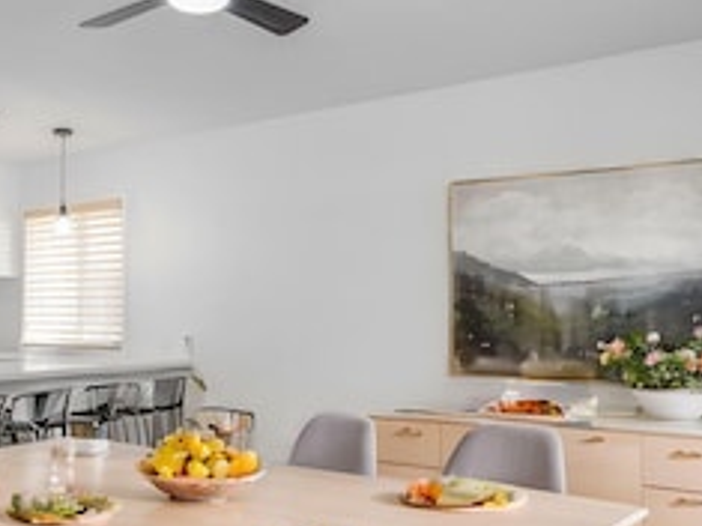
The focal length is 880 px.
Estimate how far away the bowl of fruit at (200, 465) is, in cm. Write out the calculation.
Edges: (138, 465), (262, 465)
Real span ≈ 34.0 cm
Span in pixels = 262 - 138 = 124 px
Distance from the camera = focal length * real span / span in pixels = 880 * 34.0 / 124 = 241.3 cm
